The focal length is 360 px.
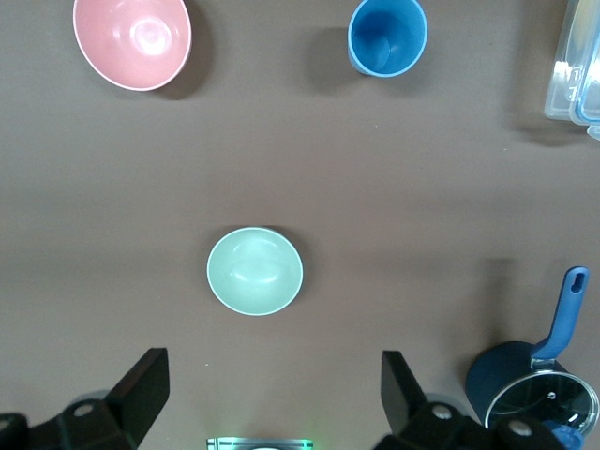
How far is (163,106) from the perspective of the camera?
49.4 centimetres

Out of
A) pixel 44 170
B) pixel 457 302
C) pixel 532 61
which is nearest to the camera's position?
pixel 532 61

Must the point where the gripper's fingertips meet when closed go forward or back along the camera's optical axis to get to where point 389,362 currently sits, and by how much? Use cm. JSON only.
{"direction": "back", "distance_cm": 2.8}

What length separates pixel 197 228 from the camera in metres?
0.546

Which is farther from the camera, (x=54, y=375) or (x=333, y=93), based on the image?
(x=54, y=375)

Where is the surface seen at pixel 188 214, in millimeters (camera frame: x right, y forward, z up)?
(-169, 540, 18)

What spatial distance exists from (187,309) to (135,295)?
86 mm

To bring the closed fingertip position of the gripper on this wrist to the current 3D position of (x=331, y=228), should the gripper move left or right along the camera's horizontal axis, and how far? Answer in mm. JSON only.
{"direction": "right", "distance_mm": 55}

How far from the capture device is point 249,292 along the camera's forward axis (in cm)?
55.7

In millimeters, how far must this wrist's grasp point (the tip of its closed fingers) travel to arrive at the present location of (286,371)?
500

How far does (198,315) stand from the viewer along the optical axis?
0.590 meters

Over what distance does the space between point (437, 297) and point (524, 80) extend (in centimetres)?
33.9

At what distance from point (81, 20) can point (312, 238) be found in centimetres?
39.9

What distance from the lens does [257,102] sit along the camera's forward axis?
49.4 centimetres

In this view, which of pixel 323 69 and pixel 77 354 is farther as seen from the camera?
pixel 77 354

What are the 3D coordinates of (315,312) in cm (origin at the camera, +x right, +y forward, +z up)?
(2.1, 59.2, -14.1)

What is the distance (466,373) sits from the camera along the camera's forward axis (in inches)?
24.85

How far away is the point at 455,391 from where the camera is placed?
2.108 feet

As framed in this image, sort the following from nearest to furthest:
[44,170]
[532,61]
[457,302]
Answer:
[532,61] → [44,170] → [457,302]

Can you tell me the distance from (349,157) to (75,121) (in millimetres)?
384

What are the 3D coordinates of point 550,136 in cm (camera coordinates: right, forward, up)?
(35.3, 51.0, 12.8)

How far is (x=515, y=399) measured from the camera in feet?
1.791

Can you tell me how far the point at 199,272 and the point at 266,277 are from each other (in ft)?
0.351

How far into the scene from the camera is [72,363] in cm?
61.5

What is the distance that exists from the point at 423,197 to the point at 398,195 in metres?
0.037

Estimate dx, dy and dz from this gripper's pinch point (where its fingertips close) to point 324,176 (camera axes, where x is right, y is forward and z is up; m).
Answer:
(0.043, 0.361, 0.132)

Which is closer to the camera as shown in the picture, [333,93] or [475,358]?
[333,93]
